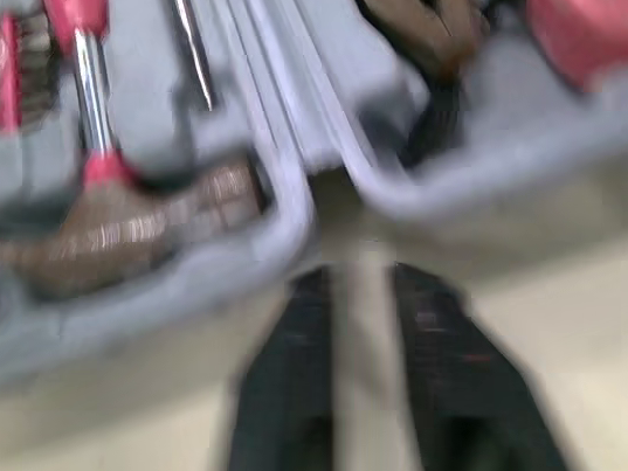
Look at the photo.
### Give me the range from the camera to pixel (254,101). Report lengths in centimetres.
10.5 cm, roughly.

### Range to pixel (98,7) in centimetres?
Roughly 13.4 cm from the viewpoint.

### How far is pixel (366,389) from me, looking through this camera in centimetres?
Estimated at 9.1 cm.

### What distance is there between pixel (236,326) and pixel (572,48) in centimetres?
That's roughly 8.9 cm.

### How far does pixel (618,431) lie from the point of view of this shot in centimetres?
It's roughly 7.8 cm from the lens.

### I'd like to know the distance between pixel (618,431) and pixel (367,276). Report lengths in centimetres.
roughly 5.3 cm

